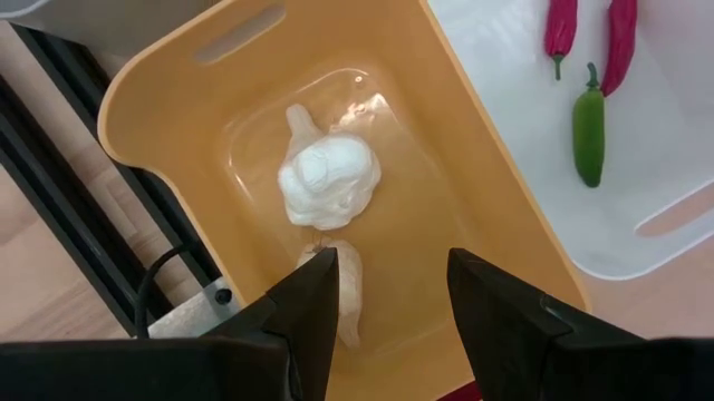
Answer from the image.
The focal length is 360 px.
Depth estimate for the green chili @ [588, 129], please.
20.8 centimeters
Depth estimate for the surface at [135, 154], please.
16.2 centimeters
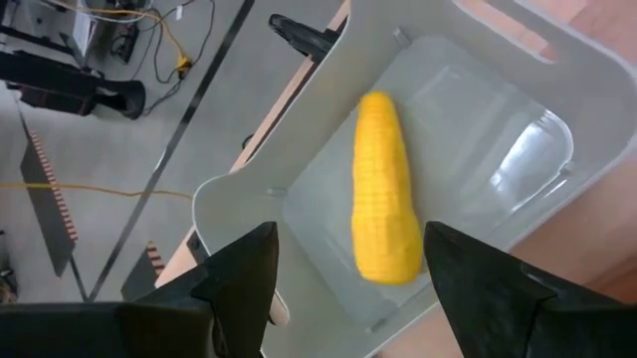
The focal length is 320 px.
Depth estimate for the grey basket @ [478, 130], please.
19.6 centimeters
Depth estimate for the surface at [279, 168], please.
24.7 centimeters
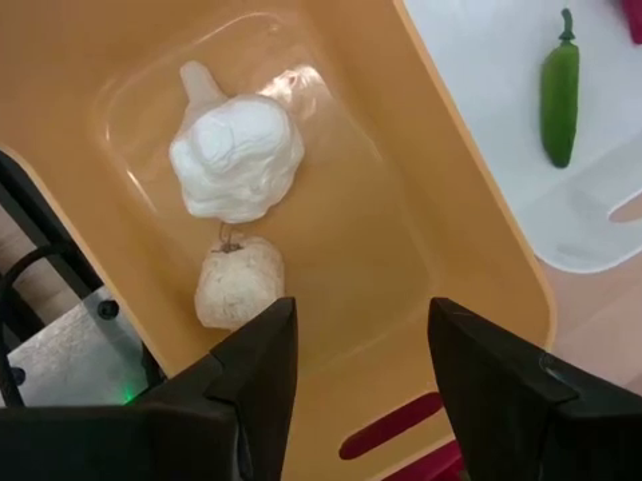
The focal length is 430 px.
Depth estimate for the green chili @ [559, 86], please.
20.2 centimeters
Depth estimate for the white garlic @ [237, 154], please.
16.2 centimeters
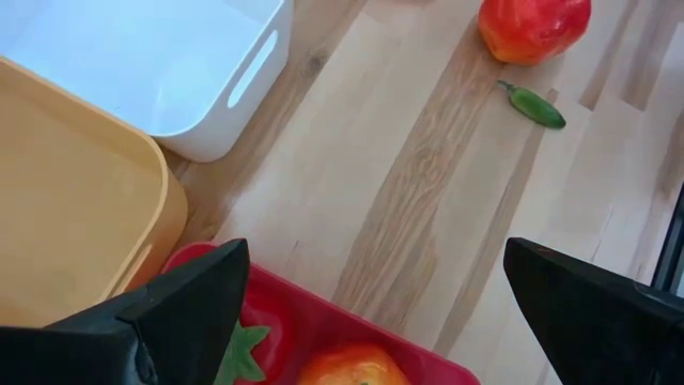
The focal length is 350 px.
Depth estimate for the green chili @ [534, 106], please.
28.9 centimeters
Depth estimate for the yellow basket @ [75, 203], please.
23.8 centimeters
